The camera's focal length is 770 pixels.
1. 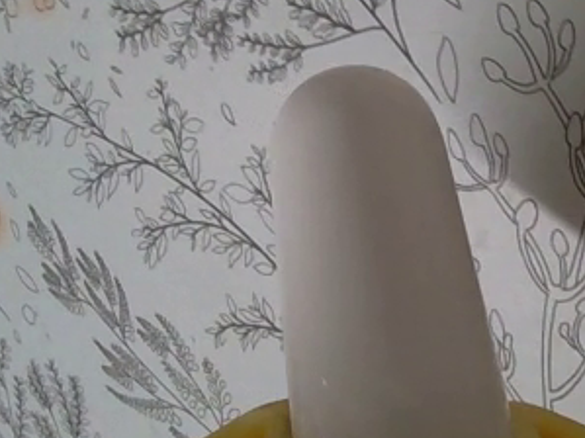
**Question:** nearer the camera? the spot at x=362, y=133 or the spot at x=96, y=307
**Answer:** spot at x=362, y=133

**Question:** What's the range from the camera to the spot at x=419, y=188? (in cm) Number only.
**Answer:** 8.3

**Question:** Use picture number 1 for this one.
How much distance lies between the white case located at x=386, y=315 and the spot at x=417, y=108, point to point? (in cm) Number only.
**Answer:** 2.7

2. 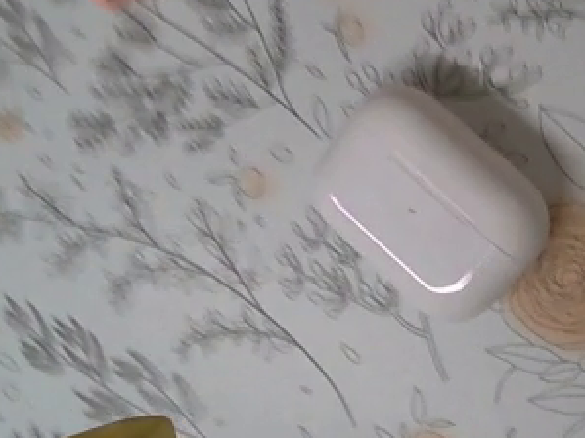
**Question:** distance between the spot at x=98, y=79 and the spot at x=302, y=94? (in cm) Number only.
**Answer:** 7.3

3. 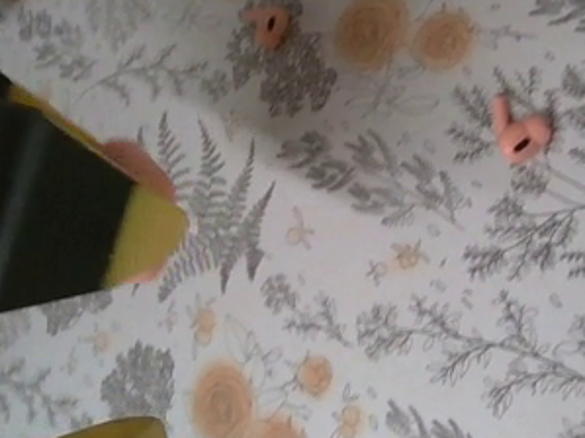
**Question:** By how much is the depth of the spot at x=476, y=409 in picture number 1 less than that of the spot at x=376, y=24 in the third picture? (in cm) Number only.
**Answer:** 28.3

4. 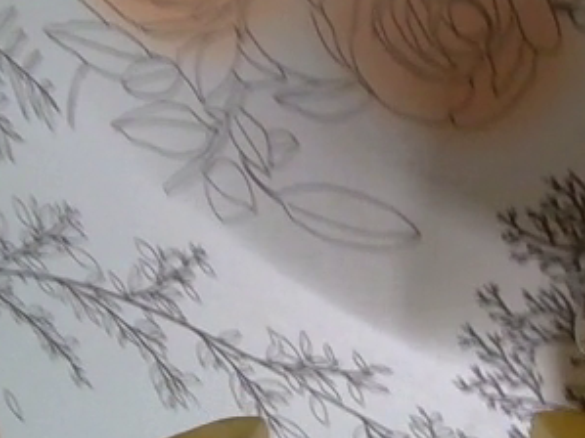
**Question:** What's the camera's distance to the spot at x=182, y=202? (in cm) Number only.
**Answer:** 11.8

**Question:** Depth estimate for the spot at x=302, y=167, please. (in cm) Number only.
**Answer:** 10.3

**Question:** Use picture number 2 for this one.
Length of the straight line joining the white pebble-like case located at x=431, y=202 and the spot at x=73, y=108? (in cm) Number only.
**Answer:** 13.3

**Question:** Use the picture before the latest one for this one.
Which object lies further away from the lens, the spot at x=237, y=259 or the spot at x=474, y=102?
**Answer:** spot at x=237, y=259

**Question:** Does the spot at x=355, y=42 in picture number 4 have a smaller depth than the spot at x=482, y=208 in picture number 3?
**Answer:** Yes

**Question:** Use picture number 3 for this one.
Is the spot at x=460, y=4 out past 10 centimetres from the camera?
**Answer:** Yes

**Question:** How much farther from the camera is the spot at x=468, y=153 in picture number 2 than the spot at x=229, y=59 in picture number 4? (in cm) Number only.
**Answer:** 8.0

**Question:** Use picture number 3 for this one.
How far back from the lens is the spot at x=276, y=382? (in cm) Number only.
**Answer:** 36.6

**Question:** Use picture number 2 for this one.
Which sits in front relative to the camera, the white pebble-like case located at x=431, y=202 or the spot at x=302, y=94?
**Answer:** white pebble-like case located at x=431, y=202

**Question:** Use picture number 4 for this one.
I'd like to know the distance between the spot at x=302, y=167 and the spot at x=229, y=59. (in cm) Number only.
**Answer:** 1.7

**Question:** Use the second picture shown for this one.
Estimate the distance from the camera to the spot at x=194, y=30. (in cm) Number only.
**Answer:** 23.3

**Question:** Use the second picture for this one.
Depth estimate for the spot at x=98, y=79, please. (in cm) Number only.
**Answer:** 25.3

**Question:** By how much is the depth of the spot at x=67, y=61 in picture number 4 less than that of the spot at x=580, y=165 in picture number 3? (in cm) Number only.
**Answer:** 16.6

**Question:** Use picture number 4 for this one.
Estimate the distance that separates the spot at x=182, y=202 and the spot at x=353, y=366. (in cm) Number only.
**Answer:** 3.5

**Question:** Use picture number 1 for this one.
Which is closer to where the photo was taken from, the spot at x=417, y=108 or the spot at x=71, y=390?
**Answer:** spot at x=417, y=108

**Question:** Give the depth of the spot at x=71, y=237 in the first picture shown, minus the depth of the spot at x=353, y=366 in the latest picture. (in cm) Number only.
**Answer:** 10.7

